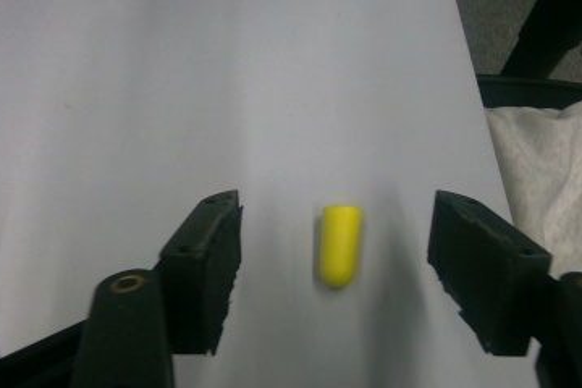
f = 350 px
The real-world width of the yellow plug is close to 12 mm.
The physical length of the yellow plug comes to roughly 26 mm.
